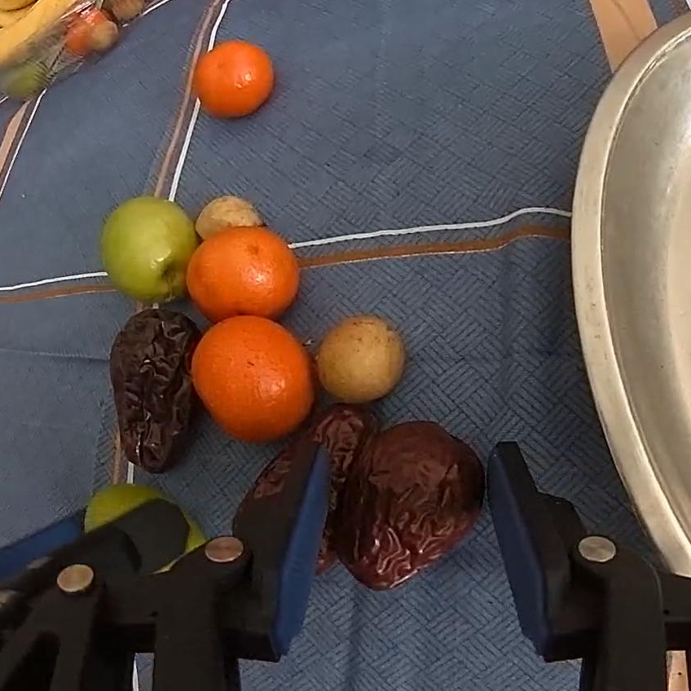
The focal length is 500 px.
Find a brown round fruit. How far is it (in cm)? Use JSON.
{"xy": [361, 358], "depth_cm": 13.1}
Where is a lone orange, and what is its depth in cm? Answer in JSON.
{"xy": [233, 77], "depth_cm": 18.1}
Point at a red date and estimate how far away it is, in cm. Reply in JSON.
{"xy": [410, 501], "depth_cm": 10.9}
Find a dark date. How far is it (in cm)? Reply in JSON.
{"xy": [154, 386], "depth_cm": 14.6}
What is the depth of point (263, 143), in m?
0.19
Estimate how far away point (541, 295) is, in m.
0.14
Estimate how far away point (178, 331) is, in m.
0.15
